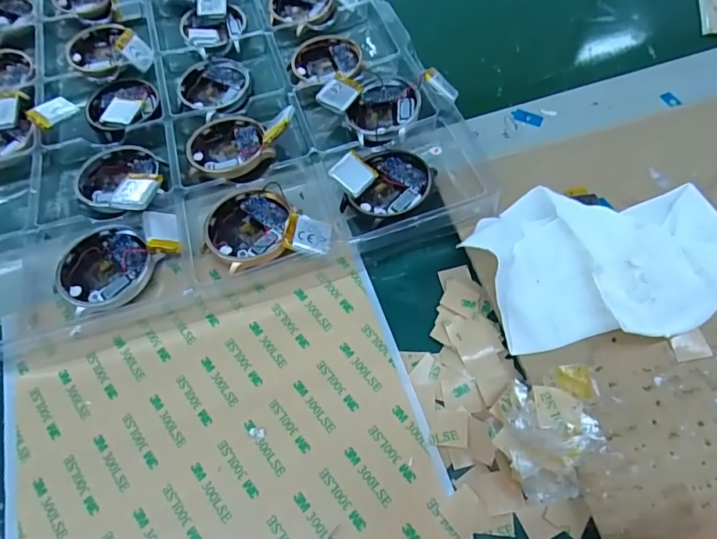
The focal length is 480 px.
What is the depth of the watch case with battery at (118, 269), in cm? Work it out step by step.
Edges: (55, 285), (180, 242)
True size ≈ 6.5 cm
Size in the image = √((180 − 55)² + (285 − 242)²) = 132 px
Depth = focal length × true size / size in the image = 480 × 6.5 / 132 = 23.6 cm
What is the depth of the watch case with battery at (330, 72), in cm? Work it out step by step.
Edges: (336, 35), (336, 113)
True size ≈ 4.8 cm
Size in the image = 113 − 35 = 78 px
Depth = focal length × true size / size in the image = 480 × 4.8 / 78 = 29.5 cm
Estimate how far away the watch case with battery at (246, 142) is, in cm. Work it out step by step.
Edges: (185, 145), (287, 128)
True size ≈ 5.7 cm
Size in the image = √((287 − 185)² + (145 − 128)²) = 103 px
Depth = focal length × true size / size in the image = 480 × 5.7 / 103 = 26.6 cm
